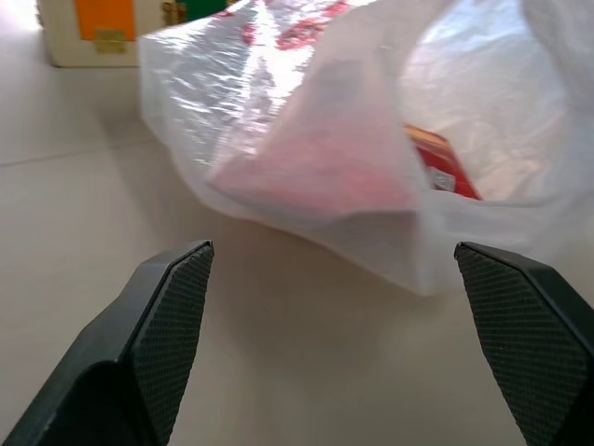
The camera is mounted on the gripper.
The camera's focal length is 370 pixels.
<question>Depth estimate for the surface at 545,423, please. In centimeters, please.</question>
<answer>6.3 cm from the camera.</answer>
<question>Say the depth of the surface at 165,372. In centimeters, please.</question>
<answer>Maybe 6.7 cm.</answer>
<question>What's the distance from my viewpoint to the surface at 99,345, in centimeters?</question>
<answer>5.6 cm from the camera.</answer>
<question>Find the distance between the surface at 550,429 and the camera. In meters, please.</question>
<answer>Looks like 0.064 m.</answer>
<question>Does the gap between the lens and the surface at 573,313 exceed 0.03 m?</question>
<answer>Yes.</answer>
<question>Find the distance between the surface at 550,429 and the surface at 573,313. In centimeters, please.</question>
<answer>The distance is about 2.1 cm.</answer>
